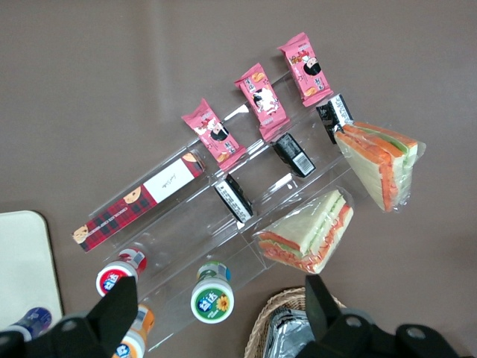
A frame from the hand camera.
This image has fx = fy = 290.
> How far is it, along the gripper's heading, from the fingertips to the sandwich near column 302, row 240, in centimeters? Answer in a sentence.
In the gripper's forward direction, the gap from the tips to the sandwich near column 302, row 240 measures 18.5 centimeters.
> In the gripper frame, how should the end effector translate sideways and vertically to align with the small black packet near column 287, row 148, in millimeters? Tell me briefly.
It's 78 millimeters right and 63 millimeters up.
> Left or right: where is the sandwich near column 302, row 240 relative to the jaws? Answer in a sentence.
Relative to the end effector, the sandwich near column 302, row 240 falls on the right.
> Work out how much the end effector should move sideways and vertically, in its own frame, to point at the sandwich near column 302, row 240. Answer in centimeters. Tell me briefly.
Go 8.1 centimeters right and 4.4 centimeters down.
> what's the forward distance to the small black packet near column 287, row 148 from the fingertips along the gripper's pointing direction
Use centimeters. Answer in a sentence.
Depth-wise, along the approach, the small black packet near column 287, row 148 lies in front of the fingers by 29.6 centimeters.
